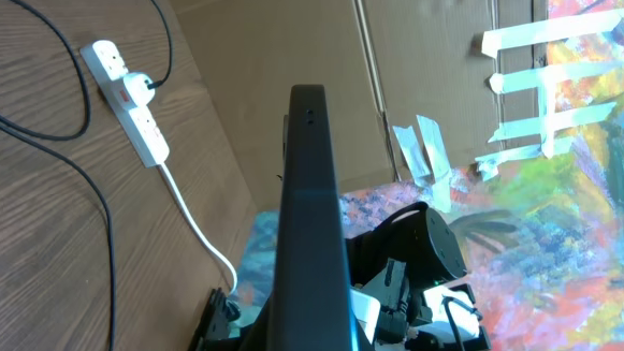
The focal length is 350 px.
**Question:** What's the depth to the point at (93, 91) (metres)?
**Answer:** 0.522

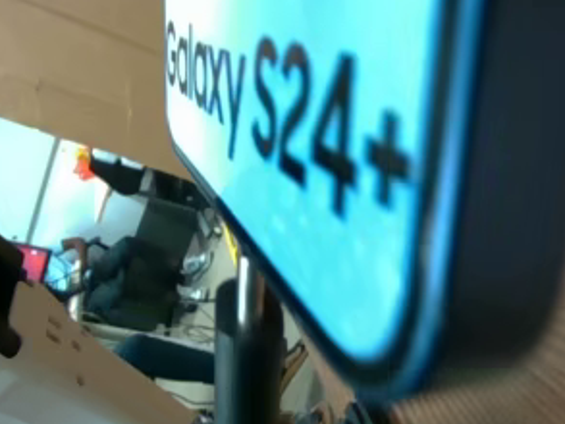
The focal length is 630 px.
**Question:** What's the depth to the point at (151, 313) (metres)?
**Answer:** 3.383

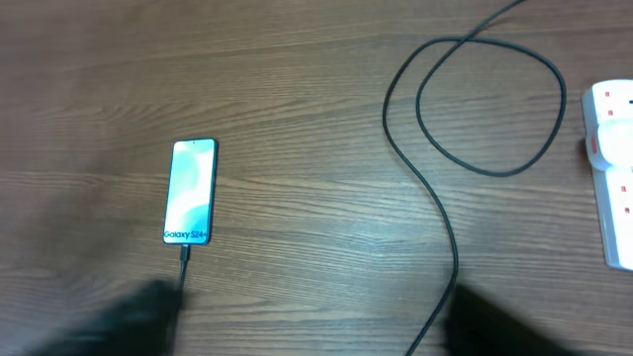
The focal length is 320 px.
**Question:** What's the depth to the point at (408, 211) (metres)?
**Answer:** 0.402

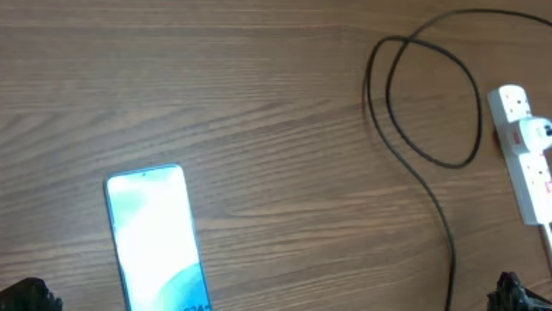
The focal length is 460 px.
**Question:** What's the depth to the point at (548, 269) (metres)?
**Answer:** 0.666

